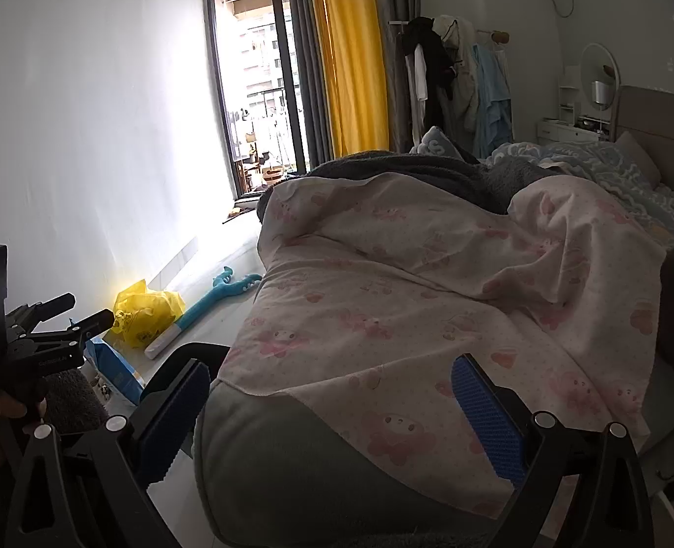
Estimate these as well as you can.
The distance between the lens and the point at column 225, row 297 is 1.31 m.
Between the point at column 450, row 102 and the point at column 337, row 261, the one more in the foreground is the point at column 337, row 261.
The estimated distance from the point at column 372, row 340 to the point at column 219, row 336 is 0.90 m.
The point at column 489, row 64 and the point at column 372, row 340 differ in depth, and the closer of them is the point at column 372, row 340.
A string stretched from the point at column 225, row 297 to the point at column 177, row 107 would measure 1.32 m.
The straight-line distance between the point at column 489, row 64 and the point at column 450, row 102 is 0.44 m.
